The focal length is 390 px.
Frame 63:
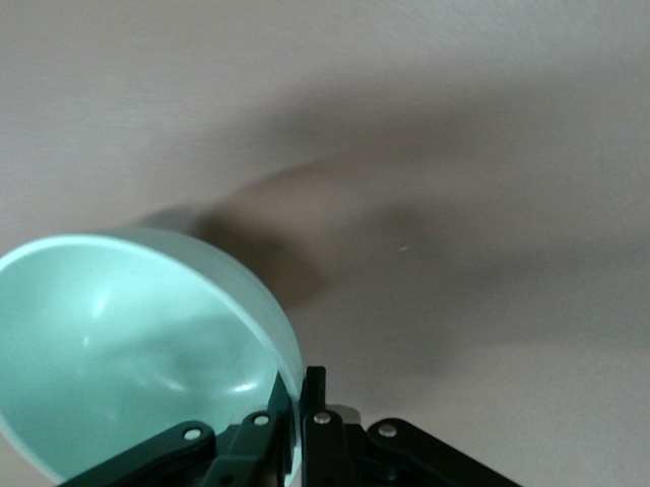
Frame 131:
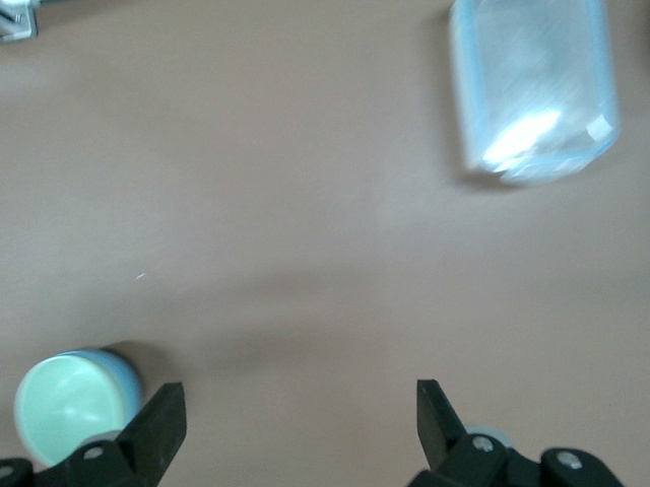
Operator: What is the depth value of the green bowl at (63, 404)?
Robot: 48.7 cm
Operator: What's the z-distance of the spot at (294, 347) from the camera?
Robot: 50.3 cm
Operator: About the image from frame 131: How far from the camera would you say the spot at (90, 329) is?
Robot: 52.7 cm
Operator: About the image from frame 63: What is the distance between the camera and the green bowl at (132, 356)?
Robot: 19.1 cm
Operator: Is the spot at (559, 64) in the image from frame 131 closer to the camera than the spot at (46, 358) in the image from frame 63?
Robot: no
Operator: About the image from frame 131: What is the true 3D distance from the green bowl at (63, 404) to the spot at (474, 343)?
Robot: 51.7 cm
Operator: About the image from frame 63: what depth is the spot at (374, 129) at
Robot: 14.7 cm
